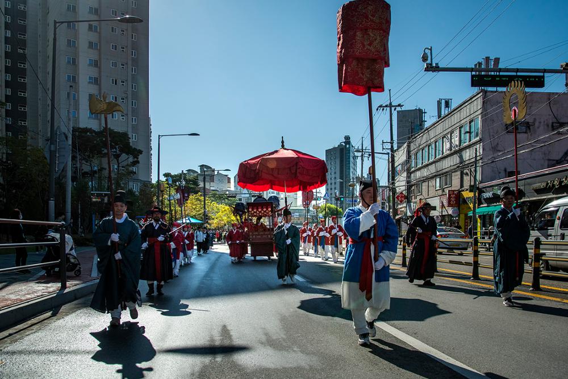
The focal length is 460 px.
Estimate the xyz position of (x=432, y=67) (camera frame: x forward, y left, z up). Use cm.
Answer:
(1500, -485, 397)

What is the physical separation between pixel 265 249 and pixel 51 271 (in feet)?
32.5

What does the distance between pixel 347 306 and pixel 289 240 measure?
19.1ft

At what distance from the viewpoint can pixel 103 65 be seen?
2453 inches

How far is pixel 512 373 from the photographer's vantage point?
4.00 m

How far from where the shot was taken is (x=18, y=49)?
234 ft

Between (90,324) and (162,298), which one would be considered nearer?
(90,324)

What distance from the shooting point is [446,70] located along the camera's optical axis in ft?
48.9

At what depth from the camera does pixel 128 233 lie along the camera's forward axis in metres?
6.42

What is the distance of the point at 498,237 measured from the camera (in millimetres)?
7457

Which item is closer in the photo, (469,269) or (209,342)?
(209,342)

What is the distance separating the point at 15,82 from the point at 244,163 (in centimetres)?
7308

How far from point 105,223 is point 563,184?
83.6 feet

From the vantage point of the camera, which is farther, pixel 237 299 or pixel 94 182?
pixel 94 182

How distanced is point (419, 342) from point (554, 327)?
1.93m

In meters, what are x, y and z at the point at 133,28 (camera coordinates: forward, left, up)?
(65.94, 21.66, 23.09)

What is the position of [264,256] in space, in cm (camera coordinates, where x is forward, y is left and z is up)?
(2170, 93, -317)

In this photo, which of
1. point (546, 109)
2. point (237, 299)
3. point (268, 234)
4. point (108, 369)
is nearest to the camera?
point (108, 369)

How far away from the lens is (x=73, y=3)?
61.0 m

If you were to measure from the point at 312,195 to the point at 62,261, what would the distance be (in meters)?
16.8

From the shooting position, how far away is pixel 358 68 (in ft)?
19.1

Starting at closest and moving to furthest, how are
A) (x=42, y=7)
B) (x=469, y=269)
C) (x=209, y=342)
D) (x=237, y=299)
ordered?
1. (x=209, y=342)
2. (x=237, y=299)
3. (x=469, y=269)
4. (x=42, y=7)

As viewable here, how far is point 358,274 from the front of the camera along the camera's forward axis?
5008 millimetres
